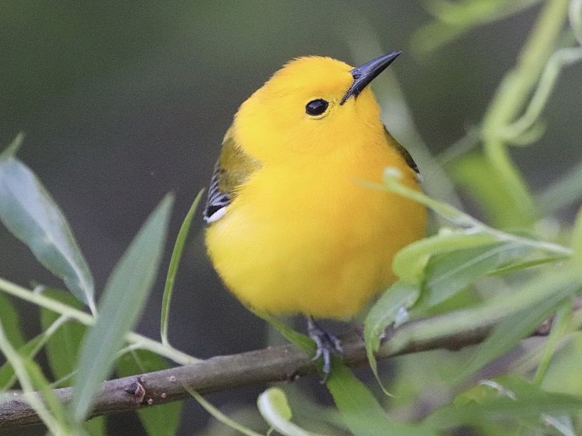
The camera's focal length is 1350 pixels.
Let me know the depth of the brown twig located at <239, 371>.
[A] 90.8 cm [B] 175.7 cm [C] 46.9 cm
C
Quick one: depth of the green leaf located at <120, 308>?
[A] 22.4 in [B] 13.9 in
B
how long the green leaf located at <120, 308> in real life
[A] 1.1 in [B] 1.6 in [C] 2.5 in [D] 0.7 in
C
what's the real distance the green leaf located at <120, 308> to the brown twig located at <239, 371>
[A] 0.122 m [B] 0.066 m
A
